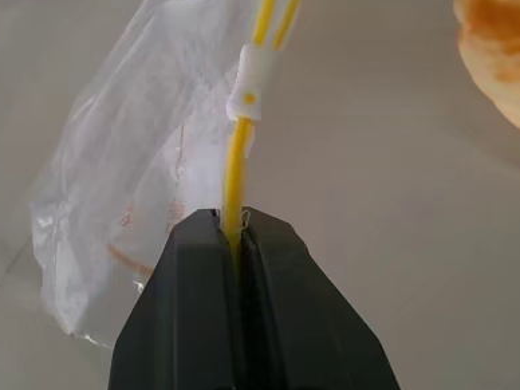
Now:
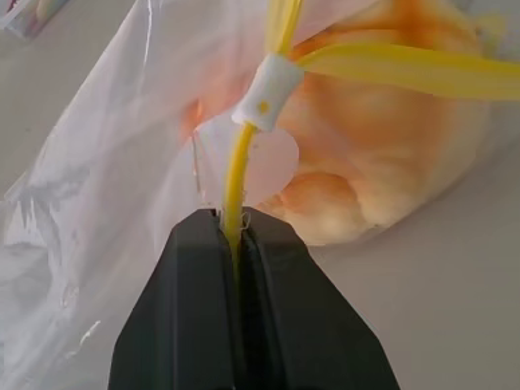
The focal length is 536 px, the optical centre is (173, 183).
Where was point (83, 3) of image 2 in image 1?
out of view
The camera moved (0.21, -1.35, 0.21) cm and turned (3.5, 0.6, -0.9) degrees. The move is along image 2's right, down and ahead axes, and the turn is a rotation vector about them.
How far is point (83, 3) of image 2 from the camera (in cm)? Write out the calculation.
In image 1: out of view, so can't triangulate
Depth: about 40.7 cm
